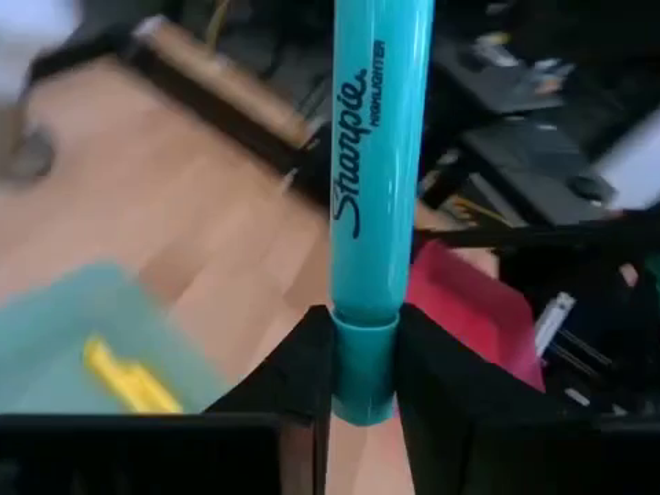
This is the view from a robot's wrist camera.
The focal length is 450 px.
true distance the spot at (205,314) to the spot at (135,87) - 38.2 cm
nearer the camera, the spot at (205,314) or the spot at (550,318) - the spot at (205,314)
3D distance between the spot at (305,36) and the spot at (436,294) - 290.6 cm
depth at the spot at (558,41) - 22.3 cm
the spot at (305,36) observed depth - 311.9 cm
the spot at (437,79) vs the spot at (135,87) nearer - the spot at (135,87)
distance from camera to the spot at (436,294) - 68.5 cm
